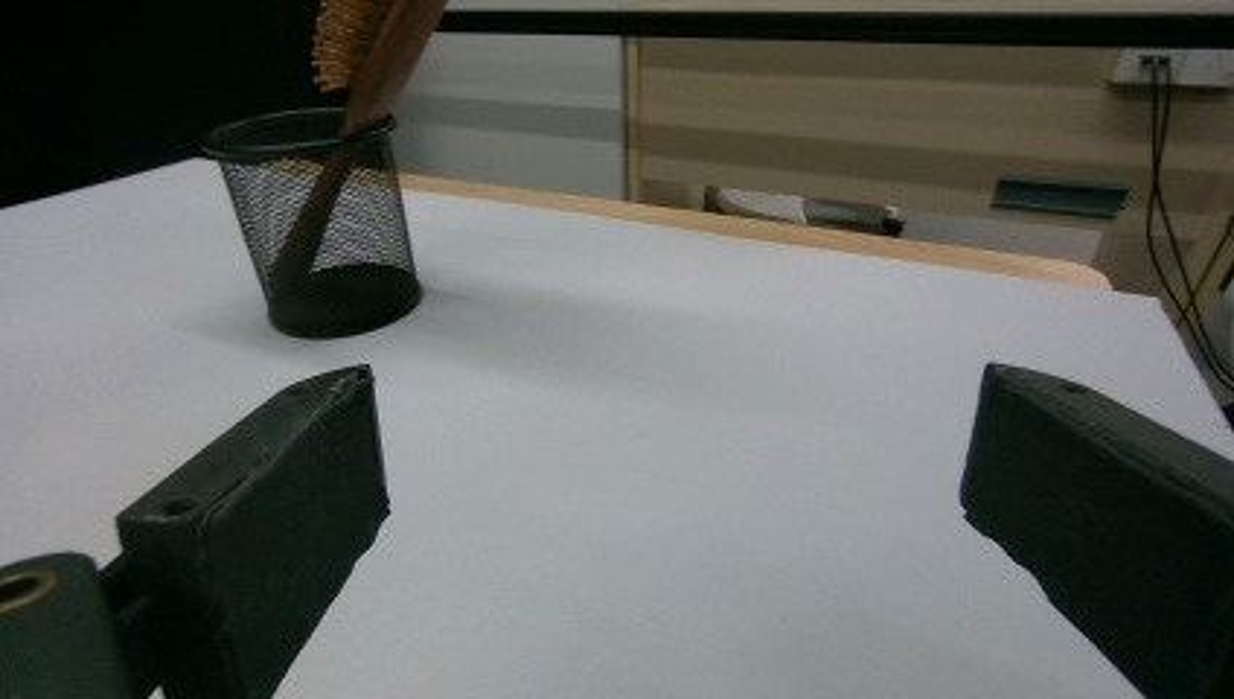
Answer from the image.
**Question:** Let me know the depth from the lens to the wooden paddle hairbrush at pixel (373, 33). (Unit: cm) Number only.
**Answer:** 27.1

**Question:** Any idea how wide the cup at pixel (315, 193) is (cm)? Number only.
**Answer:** 7.6

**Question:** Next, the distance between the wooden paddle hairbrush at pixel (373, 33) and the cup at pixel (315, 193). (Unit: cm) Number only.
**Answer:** 7.5

